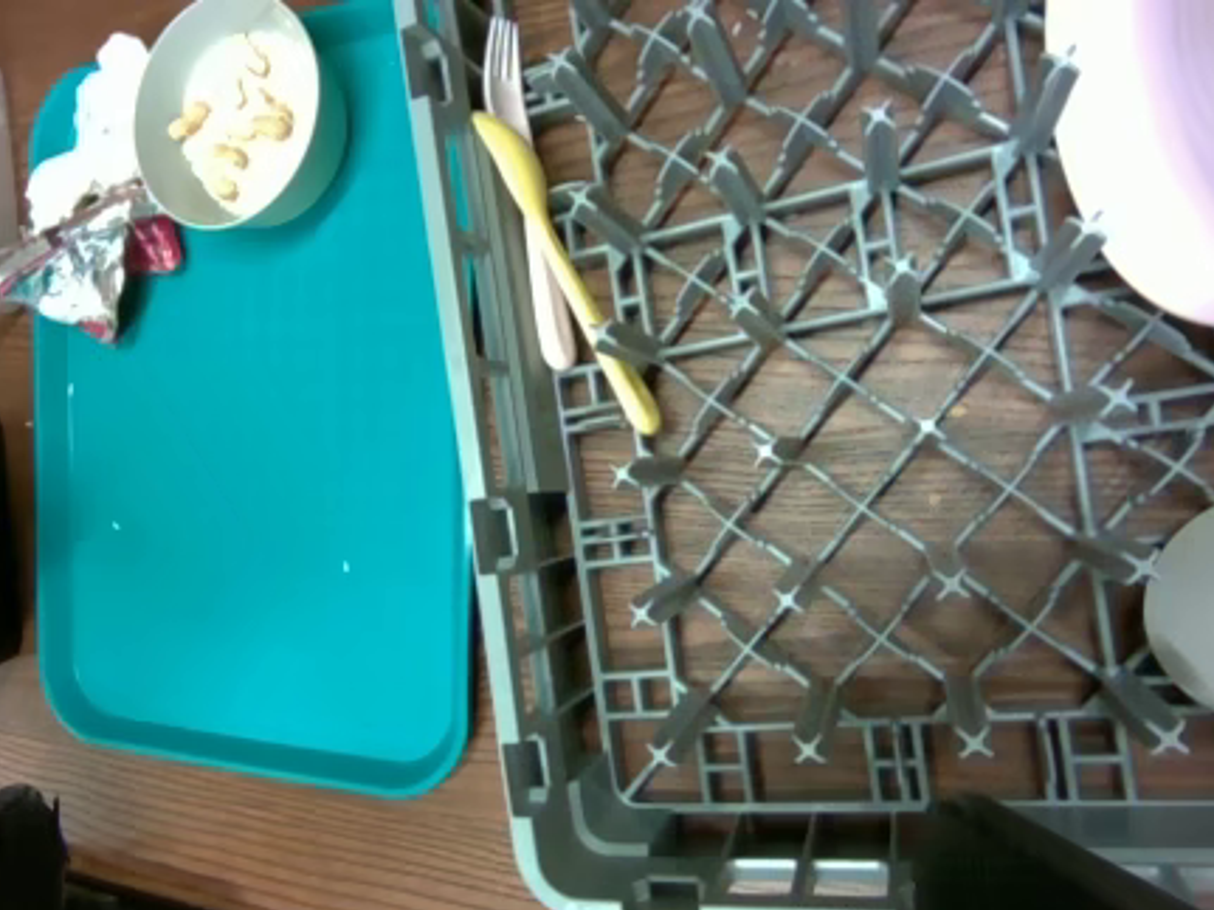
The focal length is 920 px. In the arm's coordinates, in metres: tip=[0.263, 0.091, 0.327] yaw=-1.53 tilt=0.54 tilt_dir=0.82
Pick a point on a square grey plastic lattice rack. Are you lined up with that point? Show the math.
Square grey plastic lattice rack: at (812, 587)
Spot straight below the gripper: (786, 546)
Error right in the picture ~ 0.010 m
Error up in the picture ~ -0.017 m
Picture right, in the arm's axes = (cos(yaw), sin(yaw)) = (cos(-1.53), sin(-1.53)) = (0.041, -0.999)
Picture up, in the arm's axes = (-sin(yaw), cos(yaw)) = (0.999, 0.041)
Move = error right * picture right + error up * picture up = 0.010 * (0.041, -0.999) + (-0.017) * (0.999, 0.041) = (-0.017, -0.011) m
New position = tip + move = (0.263, 0.091) + (-0.017, -0.011) = (0.246, 0.080) m
Length of the move = sqrt((-0.017)**2 + (-0.011)**2) = 0.02025 m
Lined up (within 0.02 m)? 0.02025 >= 0.02, so no
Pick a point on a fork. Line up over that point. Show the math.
Fork: at (505, 100)
Spot straight below the gripper: (786, 546)
Error right in the picture ~ -0.124 m
Error up in the picture ~ 0.199 m
Picture right, in the arm's axes = (cos(yaw), sin(yaw)) = (cos(-1.53), sin(-1.53)) = (0.041, -0.999)
Picture up, in the arm's axes = (-sin(yaw), cos(yaw)) = (0.999, 0.041)
Move = error right * picture right + error up * picture up = -0.124 * (0.041, -0.999) + 0.199 * (0.999, 0.041) = (0.194, 0.132) m
New position = tip + move = (0.263, 0.091) + (0.194, 0.132) = (0.457, 0.223) m
Length of the move = sqrt(0.194**2 + 0.132**2) = 0.235 m
Lined up already (within 0.02 m)? 0.235 >= 0.02, so no
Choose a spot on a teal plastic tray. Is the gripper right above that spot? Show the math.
Teal plastic tray: at (254, 553)
Spot straight below the gripper: (786, 546)
Error right in the picture ~ -0.291 m
Error up in the picture ~ -0.018 m
Picture right, in the arm's axes = (cos(yaw), sin(yaw)) = (cos(-1.53), sin(-1.53)) = (0.041, -0.999)
Picture up, in the arm's axes = (-sin(yaw), cos(yaw)) = (0.999, 0.041)
Move = error right * picture right + error up * picture up = -0.291 * (0.041, -0.999) + (-0.018) * (0.999, 0.041) = (-0.030, 0.290) m
New position = tip + move = (0.263, 0.091) + (-0.030, 0.290) = (0.233, 0.381) m
Length of the move = sqrt((-0.030)**2 + 0.290**2) = 0.292 m
Lined up (within 0.02 m)? 0.292 >= 0.02, so no
